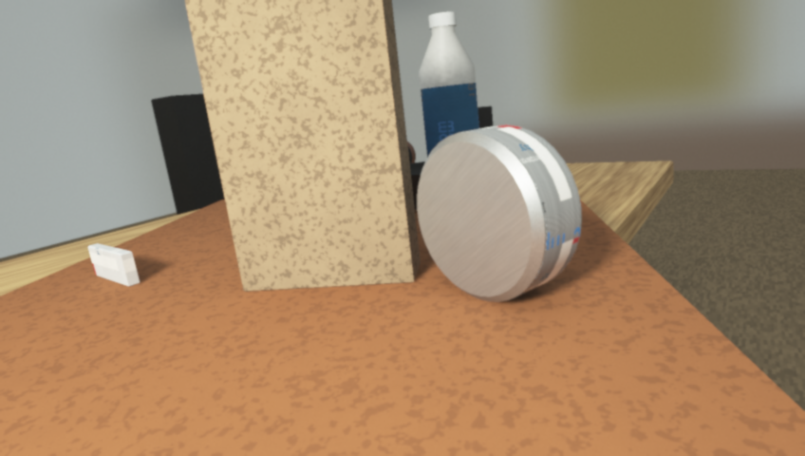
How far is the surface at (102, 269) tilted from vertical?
0°
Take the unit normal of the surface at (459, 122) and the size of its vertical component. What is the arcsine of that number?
0°
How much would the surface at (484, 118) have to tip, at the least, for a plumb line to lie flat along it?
0°
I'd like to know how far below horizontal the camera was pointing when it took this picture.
14°
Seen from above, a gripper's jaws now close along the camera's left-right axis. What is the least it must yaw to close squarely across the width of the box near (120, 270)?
49°
